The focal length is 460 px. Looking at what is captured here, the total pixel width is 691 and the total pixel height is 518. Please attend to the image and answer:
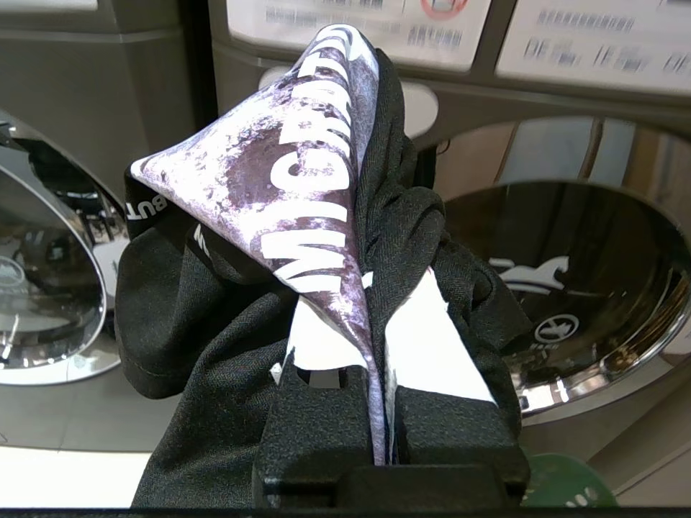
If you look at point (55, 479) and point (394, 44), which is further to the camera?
point (55, 479)

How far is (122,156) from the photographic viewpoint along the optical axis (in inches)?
18.09

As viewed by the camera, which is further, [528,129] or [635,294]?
[635,294]

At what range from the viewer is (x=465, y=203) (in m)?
0.471

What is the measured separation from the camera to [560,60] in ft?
1.162

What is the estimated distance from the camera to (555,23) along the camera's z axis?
33.5 cm

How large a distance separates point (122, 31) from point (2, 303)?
0.450 metres

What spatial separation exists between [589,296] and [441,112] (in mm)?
339

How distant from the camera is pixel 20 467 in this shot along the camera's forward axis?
3.084 feet

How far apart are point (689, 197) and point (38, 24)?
1.962ft

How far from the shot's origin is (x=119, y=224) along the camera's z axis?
0.523 meters

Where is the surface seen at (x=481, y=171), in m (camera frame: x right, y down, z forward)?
(0.123, -0.080, 0.436)

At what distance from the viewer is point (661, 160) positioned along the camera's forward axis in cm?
42.9

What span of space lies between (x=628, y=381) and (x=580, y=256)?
26.6 cm

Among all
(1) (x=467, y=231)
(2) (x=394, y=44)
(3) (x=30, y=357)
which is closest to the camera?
(2) (x=394, y=44)

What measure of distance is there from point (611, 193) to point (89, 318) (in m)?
0.664

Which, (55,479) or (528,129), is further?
(55,479)

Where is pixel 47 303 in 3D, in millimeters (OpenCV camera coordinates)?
(-412, 62, 630)

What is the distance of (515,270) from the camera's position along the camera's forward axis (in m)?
0.546

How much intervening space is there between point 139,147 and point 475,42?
31.9 centimetres

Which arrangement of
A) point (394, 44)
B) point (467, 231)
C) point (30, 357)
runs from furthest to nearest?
point (30, 357), point (467, 231), point (394, 44)

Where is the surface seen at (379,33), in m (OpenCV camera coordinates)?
(0.025, -0.167, 0.349)

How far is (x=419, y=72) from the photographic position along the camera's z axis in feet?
1.204
